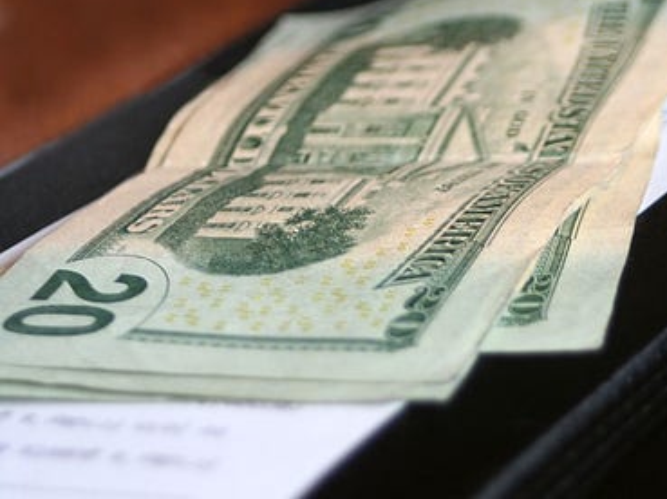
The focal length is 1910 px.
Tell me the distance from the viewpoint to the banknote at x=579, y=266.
About 24.4 centimetres

